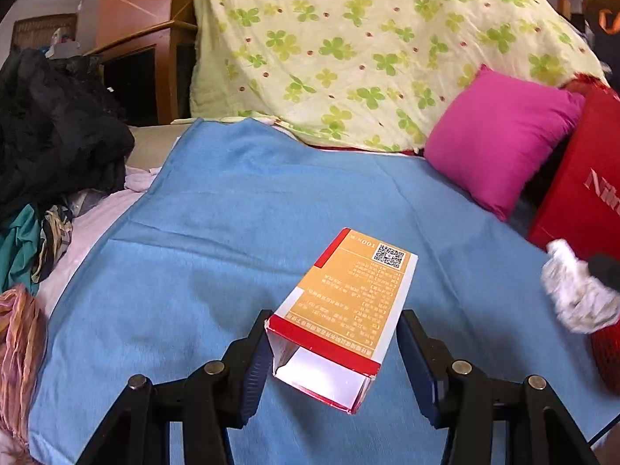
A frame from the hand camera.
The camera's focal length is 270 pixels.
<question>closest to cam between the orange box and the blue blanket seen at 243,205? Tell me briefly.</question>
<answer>The orange box is closer.</answer>
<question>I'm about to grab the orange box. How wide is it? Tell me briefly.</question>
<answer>roughly 4.5 cm</answer>
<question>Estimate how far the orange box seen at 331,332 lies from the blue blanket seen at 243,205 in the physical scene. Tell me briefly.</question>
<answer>Straight line: 37.7 cm.</answer>
